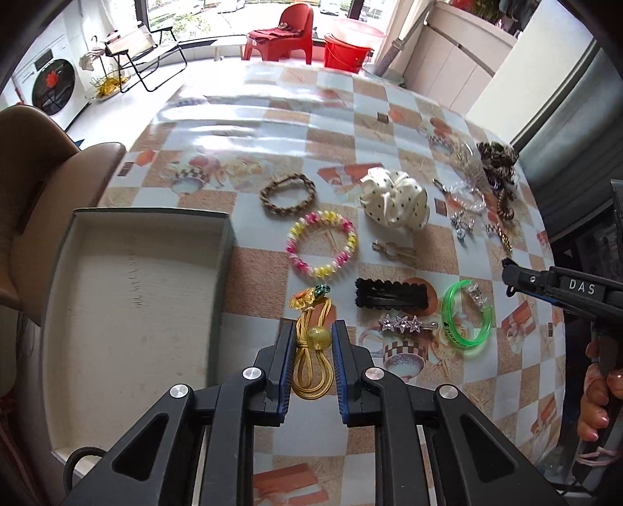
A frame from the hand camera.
Prompt: Which is further into the scene, the checked tablecloth seen at 363,440 or the white dotted scrunchie seen at 395,202?
Response: white dotted scrunchie

Prompt: Camera-to-black clip seen at 391,298 range (cm)? Number only.
Response: 22.4

Prompt: Determine the distance from the point at 276,465 to the star clip seen at 401,324. (Unit: cm) Number only.
Response: 17.9

Prompt: Is the gap between the camera and the open grey box seen at 129,304 smaller than 9 centimetres? (Y/N)
Response: N

Prompt: Is the camera closer to the point at 448,233 than to the star clip seen at 401,324? (Y/N)
Response: N

